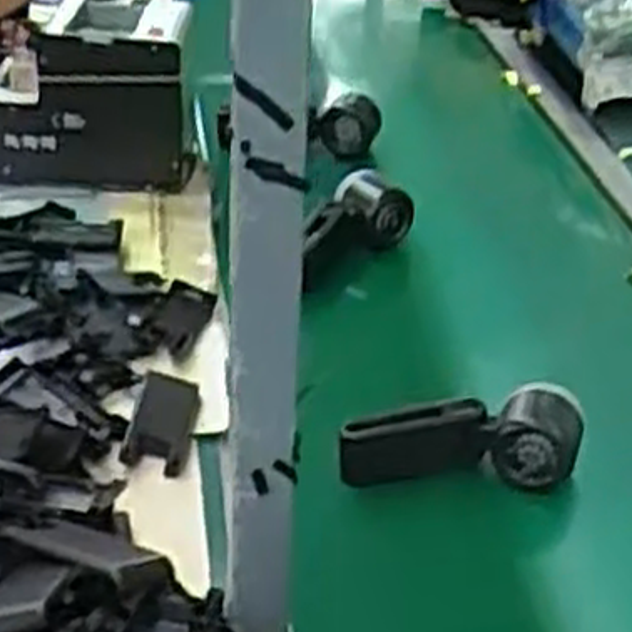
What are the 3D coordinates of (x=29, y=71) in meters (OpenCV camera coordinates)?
(-0.249, -0.213, 1.175)

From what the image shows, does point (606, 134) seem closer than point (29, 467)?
No

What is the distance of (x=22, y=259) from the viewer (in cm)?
103.4

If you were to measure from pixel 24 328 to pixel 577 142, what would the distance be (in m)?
0.72

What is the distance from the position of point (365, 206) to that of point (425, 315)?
11.4 cm

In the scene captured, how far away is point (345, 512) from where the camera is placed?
861mm

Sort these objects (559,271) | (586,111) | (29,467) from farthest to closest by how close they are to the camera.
1. (586,111)
2. (559,271)
3. (29,467)

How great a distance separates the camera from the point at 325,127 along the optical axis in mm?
1283

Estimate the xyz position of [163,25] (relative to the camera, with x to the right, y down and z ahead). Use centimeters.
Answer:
(-13.5, -25.6, 118.8)

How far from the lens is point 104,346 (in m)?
0.94

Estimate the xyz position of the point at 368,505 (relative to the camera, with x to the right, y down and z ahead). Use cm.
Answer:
(3.5, 12.7, 86.9)

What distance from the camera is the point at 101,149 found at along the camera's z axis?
1188 millimetres

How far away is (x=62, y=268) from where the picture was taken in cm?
104.2

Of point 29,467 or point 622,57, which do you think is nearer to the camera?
point 29,467

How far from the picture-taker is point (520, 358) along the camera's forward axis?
1220mm

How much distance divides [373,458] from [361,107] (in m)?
0.54

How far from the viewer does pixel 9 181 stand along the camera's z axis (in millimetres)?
1209

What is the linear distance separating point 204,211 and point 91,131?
0.12 meters

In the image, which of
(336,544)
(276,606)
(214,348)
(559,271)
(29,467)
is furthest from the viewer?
(559,271)

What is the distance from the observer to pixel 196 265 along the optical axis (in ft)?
3.57

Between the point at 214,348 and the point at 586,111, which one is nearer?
the point at 214,348

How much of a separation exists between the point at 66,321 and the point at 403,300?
331 mm

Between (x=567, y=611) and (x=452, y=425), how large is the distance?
0.16m
